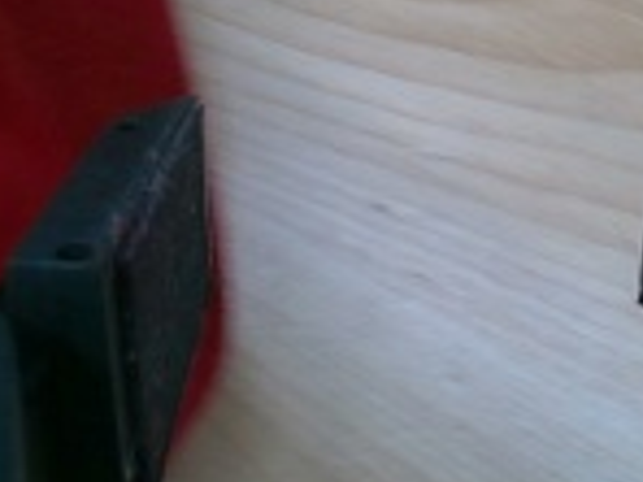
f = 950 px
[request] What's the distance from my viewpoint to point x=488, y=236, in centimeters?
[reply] 18.3
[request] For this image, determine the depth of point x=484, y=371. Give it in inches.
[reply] 6.7
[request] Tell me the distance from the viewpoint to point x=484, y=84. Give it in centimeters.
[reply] 20.2
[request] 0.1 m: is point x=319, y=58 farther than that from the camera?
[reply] Yes
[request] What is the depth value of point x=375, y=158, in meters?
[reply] 0.194
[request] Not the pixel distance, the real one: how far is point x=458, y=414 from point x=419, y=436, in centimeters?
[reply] 0.8
